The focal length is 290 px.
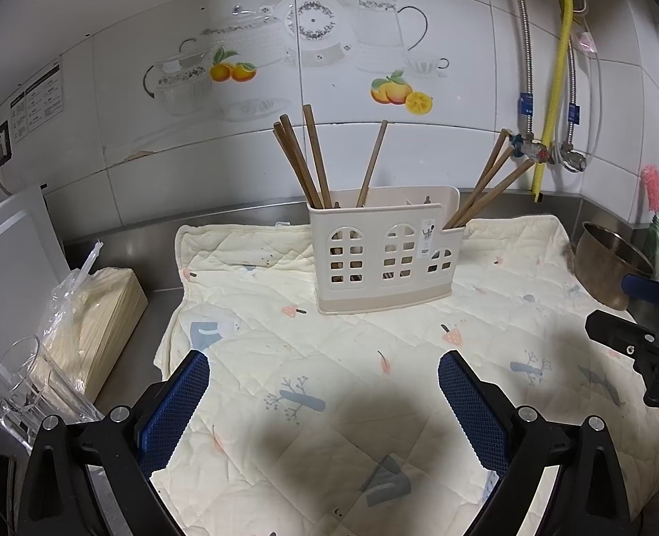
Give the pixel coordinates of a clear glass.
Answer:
[20,381]

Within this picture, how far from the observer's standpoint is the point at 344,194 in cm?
34.0

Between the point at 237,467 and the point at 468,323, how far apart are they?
30.8 centimetres

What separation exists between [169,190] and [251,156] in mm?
142

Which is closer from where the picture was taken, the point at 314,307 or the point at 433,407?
the point at 433,407

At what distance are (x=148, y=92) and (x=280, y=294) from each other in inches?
14.44

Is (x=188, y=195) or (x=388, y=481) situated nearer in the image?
(x=388, y=481)

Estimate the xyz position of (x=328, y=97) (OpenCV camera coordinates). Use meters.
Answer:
(-0.001, -0.241, 0.352)

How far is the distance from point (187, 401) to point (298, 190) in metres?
0.38

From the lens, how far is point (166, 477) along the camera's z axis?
0.17 metres

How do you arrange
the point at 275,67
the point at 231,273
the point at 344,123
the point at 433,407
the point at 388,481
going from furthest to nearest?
the point at 231,273
the point at 344,123
the point at 275,67
the point at 433,407
the point at 388,481

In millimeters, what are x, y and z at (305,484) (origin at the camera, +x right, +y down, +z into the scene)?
(-18, 175, 182)

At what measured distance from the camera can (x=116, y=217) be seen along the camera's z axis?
0.39 meters

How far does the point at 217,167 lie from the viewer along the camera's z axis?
0.38 metres

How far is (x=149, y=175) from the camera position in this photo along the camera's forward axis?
36.5 cm

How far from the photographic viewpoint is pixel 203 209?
0.41 meters

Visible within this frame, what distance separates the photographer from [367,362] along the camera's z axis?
0.968ft

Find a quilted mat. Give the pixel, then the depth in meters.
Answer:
(344,372), 0.285 meters

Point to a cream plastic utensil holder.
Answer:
(379, 251)

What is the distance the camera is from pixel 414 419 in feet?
0.75
